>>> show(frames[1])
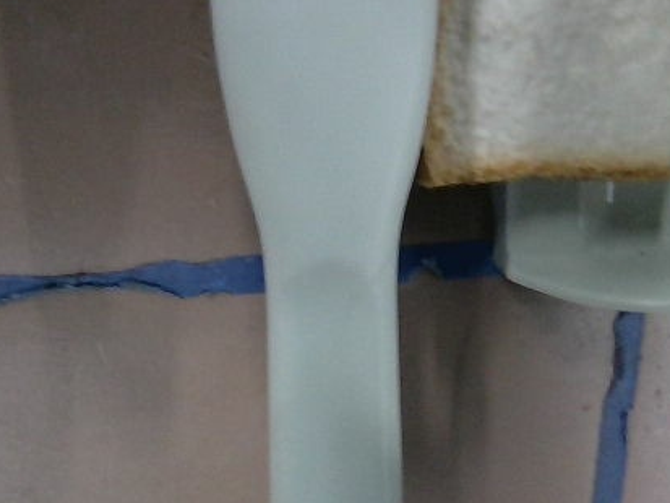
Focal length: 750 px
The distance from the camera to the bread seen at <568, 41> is 160 mm.
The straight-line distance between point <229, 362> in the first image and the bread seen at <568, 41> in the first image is 108 mm.
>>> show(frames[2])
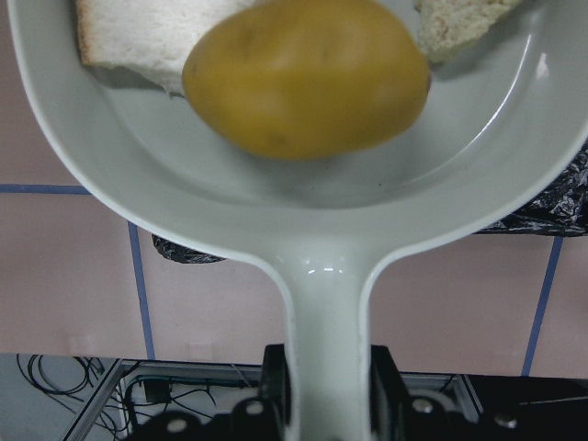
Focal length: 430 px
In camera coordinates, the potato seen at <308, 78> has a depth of 145 mm.
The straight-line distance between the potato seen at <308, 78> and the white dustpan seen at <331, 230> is 58 mm.
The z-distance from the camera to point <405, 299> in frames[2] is 499 mm.
